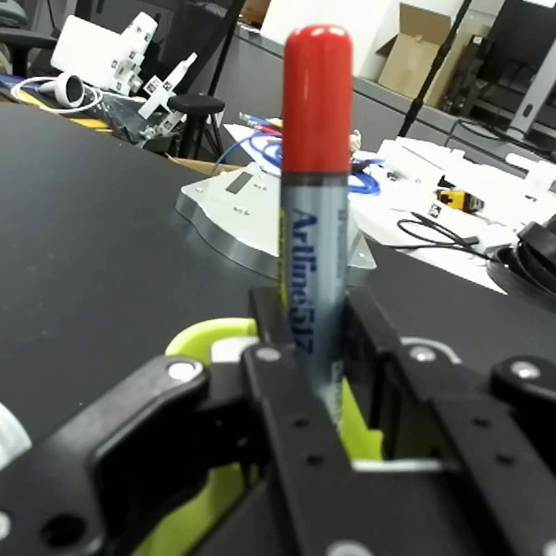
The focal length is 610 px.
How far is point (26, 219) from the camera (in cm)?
44.5
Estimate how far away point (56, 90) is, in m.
1.588
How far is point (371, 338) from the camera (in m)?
0.140
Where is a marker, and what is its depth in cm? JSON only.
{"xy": [317, 89], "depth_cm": 14.8}
